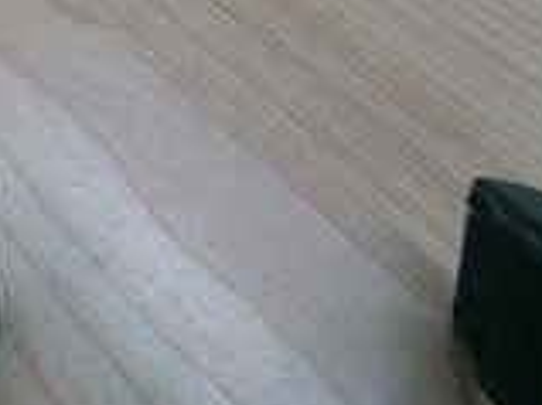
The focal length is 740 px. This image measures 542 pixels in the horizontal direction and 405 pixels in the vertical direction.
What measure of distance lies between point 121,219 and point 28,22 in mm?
44

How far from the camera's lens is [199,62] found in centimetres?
12.9

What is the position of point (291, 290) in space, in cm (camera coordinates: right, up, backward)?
(0.3, -1.3, -11.0)

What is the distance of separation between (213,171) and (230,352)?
0.030 metres

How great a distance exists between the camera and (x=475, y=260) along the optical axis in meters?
0.092

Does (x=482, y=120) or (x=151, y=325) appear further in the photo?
(x=482, y=120)

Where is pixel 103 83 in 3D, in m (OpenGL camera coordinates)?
(-0.029, 0.021, -0.125)

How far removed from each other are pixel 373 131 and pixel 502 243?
0.144 ft

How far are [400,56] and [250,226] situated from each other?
1.73 inches

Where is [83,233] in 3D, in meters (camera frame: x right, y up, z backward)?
(-0.029, -0.005, -0.111)

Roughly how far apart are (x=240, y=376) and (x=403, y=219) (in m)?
0.036

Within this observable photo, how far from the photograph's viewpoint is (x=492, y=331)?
8.9 centimetres

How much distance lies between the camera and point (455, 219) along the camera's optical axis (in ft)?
0.393

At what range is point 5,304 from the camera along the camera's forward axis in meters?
0.104

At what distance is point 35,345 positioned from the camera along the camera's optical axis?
101 millimetres

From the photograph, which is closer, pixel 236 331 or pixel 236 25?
pixel 236 331

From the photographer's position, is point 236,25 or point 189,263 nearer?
point 189,263

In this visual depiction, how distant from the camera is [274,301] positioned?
10.9 cm

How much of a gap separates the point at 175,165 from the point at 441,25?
0.057 meters

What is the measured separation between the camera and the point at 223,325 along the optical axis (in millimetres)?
106

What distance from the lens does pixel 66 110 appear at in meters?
0.121
